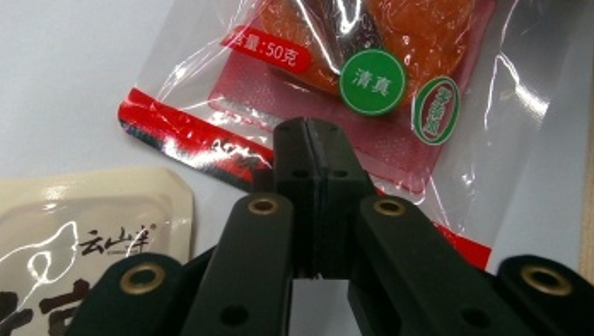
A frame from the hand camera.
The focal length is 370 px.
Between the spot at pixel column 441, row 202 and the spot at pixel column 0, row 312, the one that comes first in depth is the spot at pixel column 0, row 312.
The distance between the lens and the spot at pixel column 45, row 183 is 104 mm.
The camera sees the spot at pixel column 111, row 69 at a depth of 125 mm.
